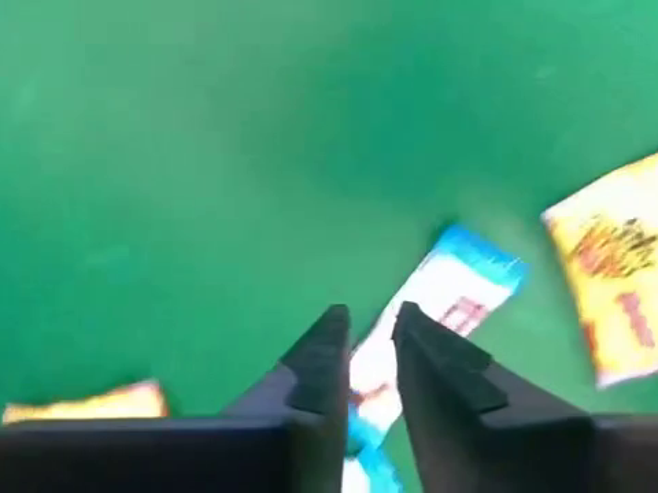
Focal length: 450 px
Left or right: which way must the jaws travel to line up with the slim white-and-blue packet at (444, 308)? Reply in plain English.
Relative to my fingers, the slim white-and-blue packet at (444, 308) is on my right.
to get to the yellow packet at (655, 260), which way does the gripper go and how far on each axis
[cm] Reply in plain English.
Relative to the jaws and in their own frame, the yellow packet at (655, 260) is 9.0cm to the right, 0.3cm up and 3.2cm forward.
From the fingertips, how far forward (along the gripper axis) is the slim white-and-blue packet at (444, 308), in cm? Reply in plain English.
Measured along the approach axis, the fingertips are short of the slim white-and-blue packet at (444, 308) by 3.8cm.
